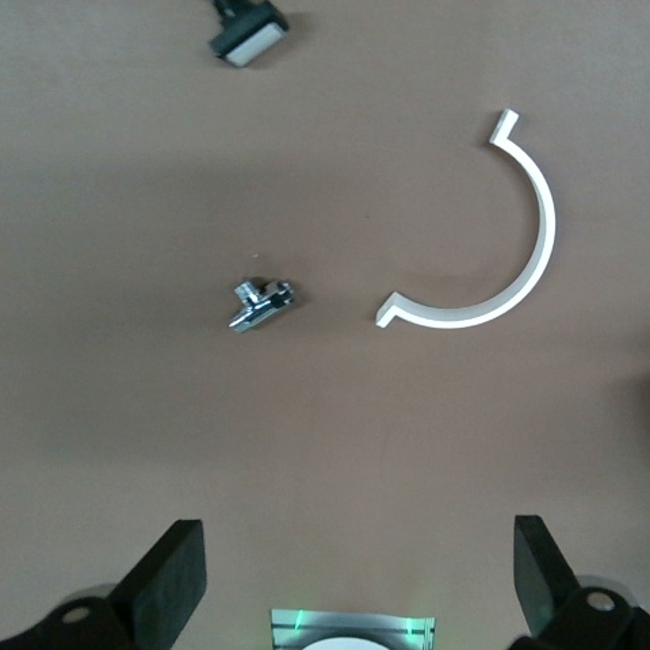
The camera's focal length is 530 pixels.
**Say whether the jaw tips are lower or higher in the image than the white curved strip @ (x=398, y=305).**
The jaw tips are lower in the image.

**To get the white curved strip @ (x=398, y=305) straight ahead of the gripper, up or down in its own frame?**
It's up in the gripper's frame.

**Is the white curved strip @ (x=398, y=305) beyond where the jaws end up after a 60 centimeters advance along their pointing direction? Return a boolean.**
False

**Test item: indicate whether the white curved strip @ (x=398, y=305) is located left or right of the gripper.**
Right for the white curved strip @ (x=398, y=305).

